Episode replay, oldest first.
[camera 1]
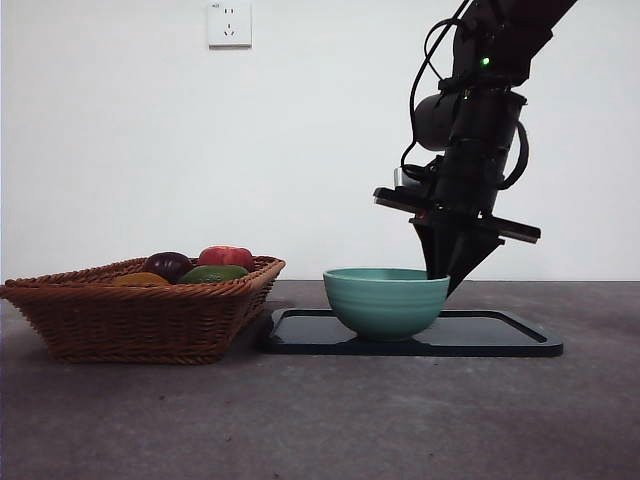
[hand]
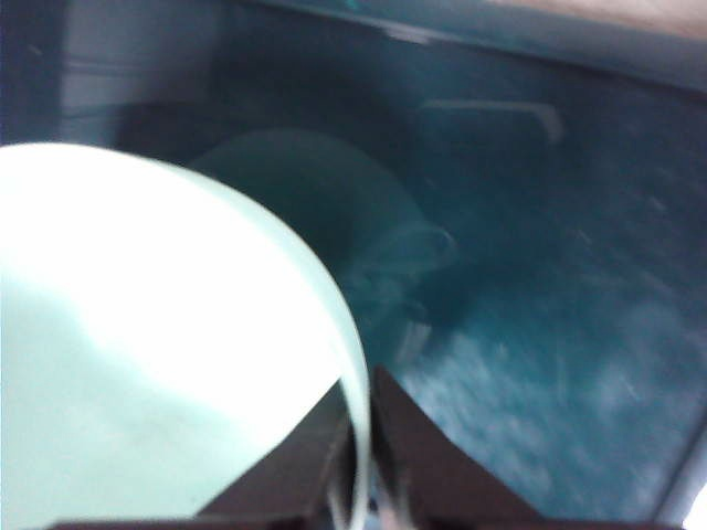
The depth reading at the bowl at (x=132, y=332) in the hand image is 152 mm.
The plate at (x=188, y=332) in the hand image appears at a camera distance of 152 mm.
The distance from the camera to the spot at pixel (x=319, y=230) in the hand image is 143 mm.
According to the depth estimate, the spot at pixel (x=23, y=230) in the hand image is 125 mm from the camera.
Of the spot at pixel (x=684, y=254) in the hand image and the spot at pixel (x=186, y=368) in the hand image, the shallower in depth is the spot at pixel (x=684, y=254) in the hand image.
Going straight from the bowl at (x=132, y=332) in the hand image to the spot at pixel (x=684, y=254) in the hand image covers 153 mm.
